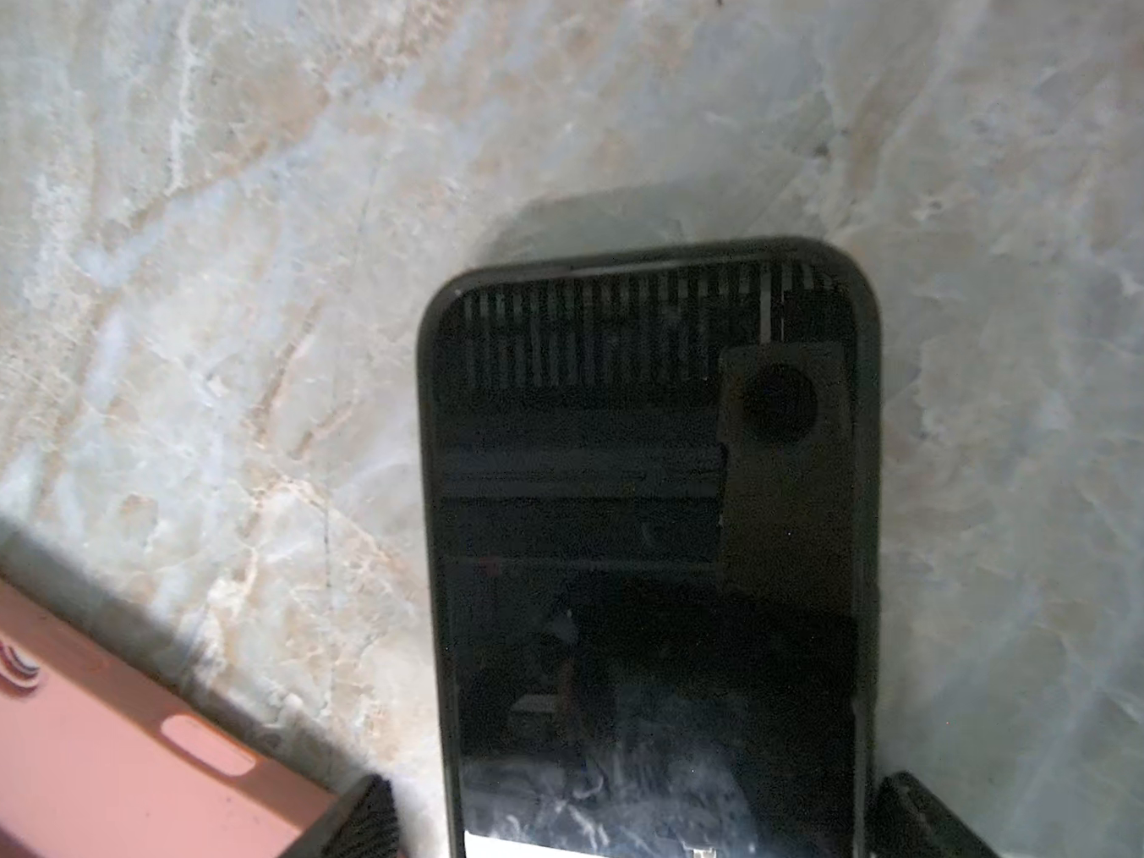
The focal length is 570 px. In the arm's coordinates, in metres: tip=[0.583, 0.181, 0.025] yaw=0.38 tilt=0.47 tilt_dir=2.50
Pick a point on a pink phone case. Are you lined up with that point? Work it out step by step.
Pink phone case: pixel (97, 811)
Spot straight below the gripper: (631, 790)
Gap right in the picture ≈ -0.139 m
Gap up in the picture ≈ -0.029 m
Picture right, in the arm's axes = (cos(yaw), sin(yaw)) = (cos(0.38), sin(0.38)) = (0.929, 0.371)
Picture up, in the arm's axes = (-sin(yaw), cos(yaw)) = (-0.371, 0.929)
Move = gap right × picture right + gap up × picture up = -0.139 × (0.929, 0.371) + (-0.029) × (-0.371, 0.929) = (-0.118, -0.079) m
New position = tip + move = (0.583, 0.181) + (-0.118, -0.079) = (0.465, 0.102) m
Distance to move = √((-0.118)² + (-0.079)²) = 0.142 m
Lined up (within 0.02 m)? 0.142 ≥ 0.02, so no
